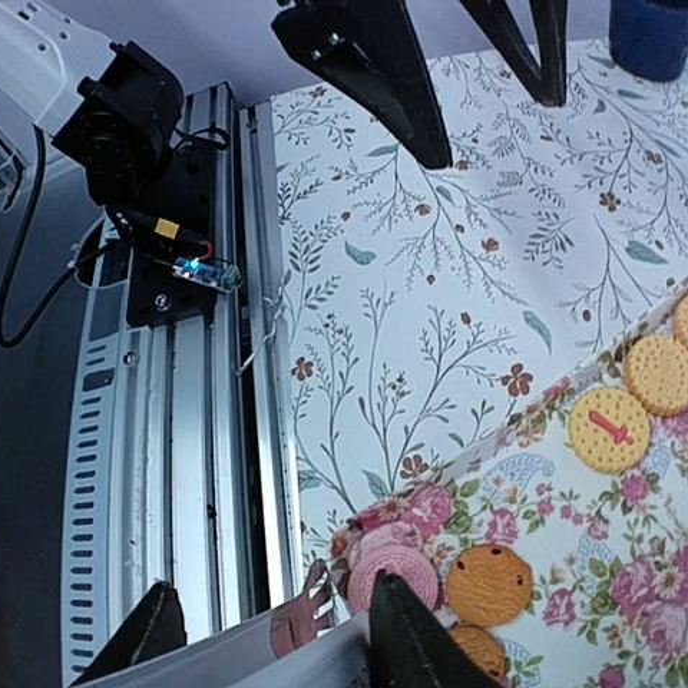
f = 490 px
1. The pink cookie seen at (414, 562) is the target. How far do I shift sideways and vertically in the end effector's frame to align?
Aligning the claw with the pink cookie seen at (414, 562) in the end effector's frame takes 67 mm to the right and 105 mm down.
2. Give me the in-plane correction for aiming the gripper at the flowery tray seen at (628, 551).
That's 175 mm to the right and 87 mm down.
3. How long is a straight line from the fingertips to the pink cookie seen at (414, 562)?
roughly 152 mm
